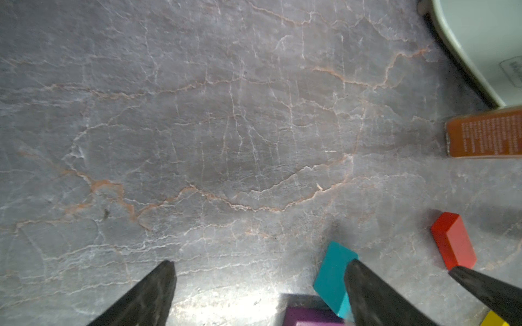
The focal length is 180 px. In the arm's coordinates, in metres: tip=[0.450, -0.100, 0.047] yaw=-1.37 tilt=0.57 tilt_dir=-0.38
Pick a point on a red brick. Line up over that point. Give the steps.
Red brick: at (448, 229)
Spot straight below the gripper: (240, 238)
Gap right in the picture ≈ 0.216 m
Gap up in the picture ≈ -0.012 m (as if seen from straight overhead; perspective puts the point's pixel above the landing spot)
Picture right, in the arm's axes = (cos(yaw), sin(yaw)) = (cos(-1.37), sin(-1.37)) = (0.199, -0.980)
Picture up, in the arm's axes = (-sin(yaw), cos(yaw)) = (0.980, 0.199)
Move = gap right · picture right + gap up · picture up = 0.216 · (0.199, -0.980) + (-0.012) · (0.980, 0.199) = (0.031, -0.214) m
Goal = tip + move = (0.450, -0.100) + (0.031, -0.214) = (0.481, -0.314) m
Length of the move = √(0.031² + (-0.214)²) = 0.216 m
Lined up before moving (within 0.02 m)? 0.216 ≥ 0.02, so no
